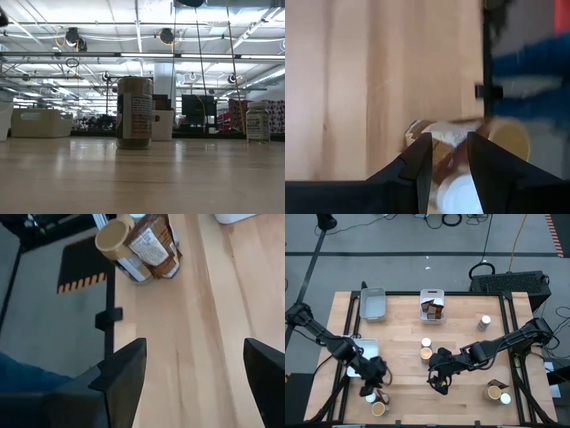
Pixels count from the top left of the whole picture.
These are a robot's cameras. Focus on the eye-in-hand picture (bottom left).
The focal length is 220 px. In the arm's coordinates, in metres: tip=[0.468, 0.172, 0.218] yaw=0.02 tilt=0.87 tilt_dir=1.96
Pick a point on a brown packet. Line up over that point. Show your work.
Brown packet: pixel (152, 239)
Going straight down, the gripper lands at: (247, 385)
Gap right in the picture ~ -0.096 m
Gap up in the picture ~ 0.198 m
Picture right, in the arm's axes = (cos(yaw), sin(yaw)) = (cos(0.02), sin(0.02)) = (1.000, 0.020)
Picture up, in the arm's axes = (-sin(yaw), cos(yaw)) = (-0.020, 1.000)
Move = gap right * picture right + gap up * picture up = -0.096 * (1.000, 0.020) + 0.198 * (-0.020, 1.000) = (-0.100, 0.196) m
Target = tip + move = (0.468, 0.172) + (-0.100, 0.196) = (0.368, 0.368) m
Distance to move = sqrt((-0.100)**2 + 0.196**2) = 0.220 m
Lined up before moving (within 0.02 m)? 0.220 >= 0.02, so no
